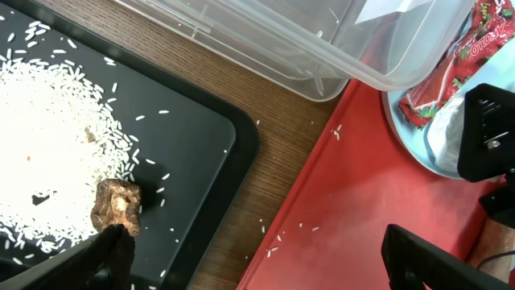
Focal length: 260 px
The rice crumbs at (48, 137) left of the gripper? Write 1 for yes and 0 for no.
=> 1
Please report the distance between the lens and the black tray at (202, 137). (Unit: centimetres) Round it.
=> About 20 cm.
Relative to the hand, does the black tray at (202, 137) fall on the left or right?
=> Left.
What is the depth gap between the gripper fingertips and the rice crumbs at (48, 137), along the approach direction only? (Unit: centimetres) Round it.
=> About 9 cm.
